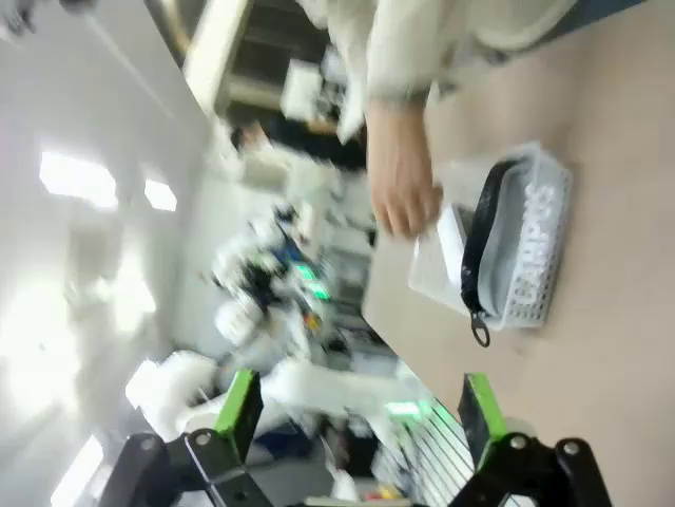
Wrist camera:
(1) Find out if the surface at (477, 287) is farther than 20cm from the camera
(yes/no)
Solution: Yes.
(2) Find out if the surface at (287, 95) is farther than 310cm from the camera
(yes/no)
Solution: Yes.
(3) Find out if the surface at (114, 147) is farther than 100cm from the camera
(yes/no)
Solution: Yes.
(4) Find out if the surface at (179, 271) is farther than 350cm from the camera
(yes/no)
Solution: Yes.
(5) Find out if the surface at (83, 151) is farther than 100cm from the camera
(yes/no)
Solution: Yes.
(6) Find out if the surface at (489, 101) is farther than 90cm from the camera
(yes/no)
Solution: No.
